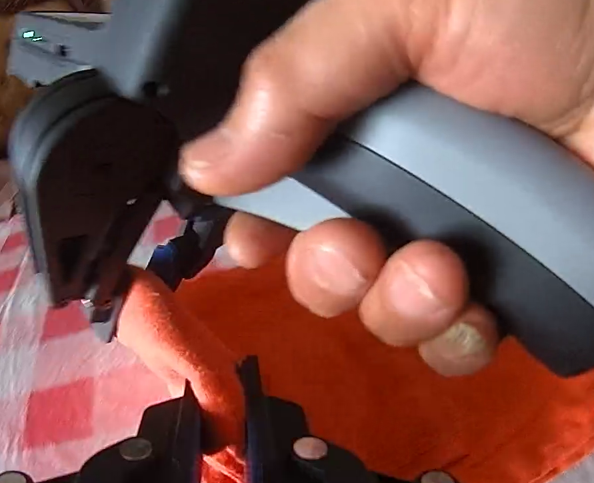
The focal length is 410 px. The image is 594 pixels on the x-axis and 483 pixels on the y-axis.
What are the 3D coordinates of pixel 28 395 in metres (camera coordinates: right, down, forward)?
(-0.188, 0.110, 0.231)

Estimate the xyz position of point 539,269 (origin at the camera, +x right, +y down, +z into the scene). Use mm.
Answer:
(47, 5, 69)

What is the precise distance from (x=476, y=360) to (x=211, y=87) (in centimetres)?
7.7

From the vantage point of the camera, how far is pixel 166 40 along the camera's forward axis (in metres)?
0.066

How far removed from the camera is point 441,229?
8.0cm

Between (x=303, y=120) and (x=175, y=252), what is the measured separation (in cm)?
9.9

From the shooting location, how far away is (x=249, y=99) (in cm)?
7.0

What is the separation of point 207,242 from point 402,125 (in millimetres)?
110

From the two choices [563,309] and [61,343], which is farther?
[61,343]

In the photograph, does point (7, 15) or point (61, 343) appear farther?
point (7, 15)

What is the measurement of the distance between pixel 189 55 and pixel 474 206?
0.060m

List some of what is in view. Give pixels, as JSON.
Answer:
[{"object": "orange pants", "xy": [395, 397]}]

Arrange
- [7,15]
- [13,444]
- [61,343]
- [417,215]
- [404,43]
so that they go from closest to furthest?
1. [404,43]
2. [417,215]
3. [13,444]
4. [61,343]
5. [7,15]

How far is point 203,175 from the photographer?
0.080 m

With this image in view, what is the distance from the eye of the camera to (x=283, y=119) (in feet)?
0.231

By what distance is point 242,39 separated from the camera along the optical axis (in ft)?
0.233

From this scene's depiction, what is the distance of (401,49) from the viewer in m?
0.061

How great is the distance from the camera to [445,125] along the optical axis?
0.242 feet
